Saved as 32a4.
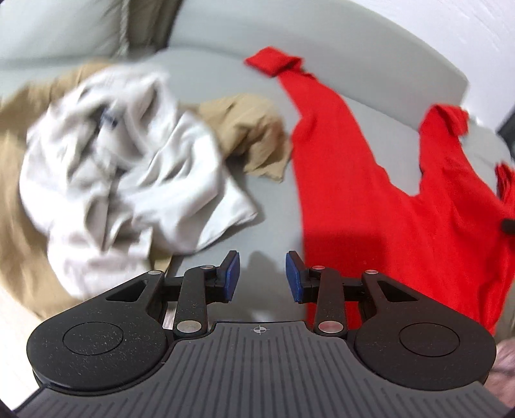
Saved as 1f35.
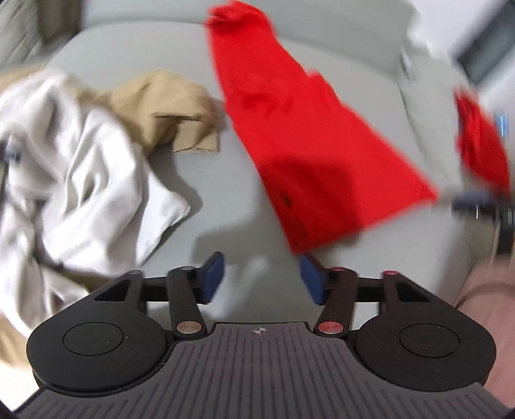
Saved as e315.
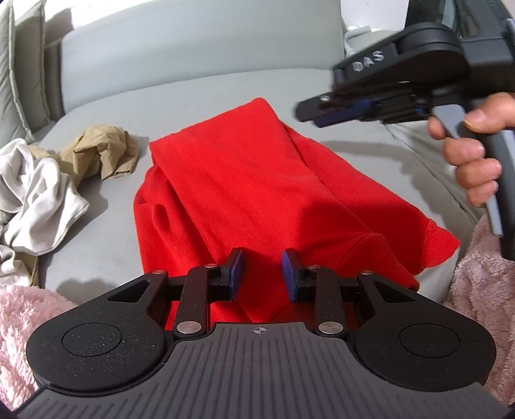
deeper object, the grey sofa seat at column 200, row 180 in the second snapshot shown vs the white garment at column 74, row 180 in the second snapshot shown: The grey sofa seat.
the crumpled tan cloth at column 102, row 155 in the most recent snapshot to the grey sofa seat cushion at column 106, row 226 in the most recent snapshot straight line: 107 mm.
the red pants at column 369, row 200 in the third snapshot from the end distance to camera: 317 mm.
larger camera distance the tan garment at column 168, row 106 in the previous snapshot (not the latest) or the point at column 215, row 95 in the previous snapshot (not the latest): The point at column 215, row 95 in the previous snapshot (not the latest).
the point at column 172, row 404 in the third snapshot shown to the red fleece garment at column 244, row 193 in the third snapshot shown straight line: 158 mm.
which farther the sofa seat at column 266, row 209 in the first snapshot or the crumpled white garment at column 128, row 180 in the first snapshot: The sofa seat.
